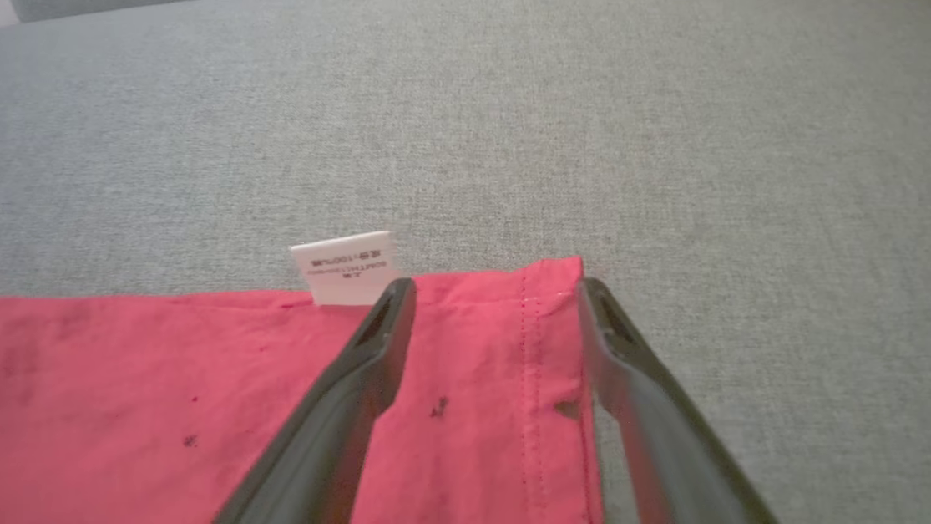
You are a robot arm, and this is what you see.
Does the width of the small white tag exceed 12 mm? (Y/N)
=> Y
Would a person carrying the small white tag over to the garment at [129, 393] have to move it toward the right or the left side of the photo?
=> Left
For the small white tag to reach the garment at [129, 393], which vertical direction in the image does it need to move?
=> Down
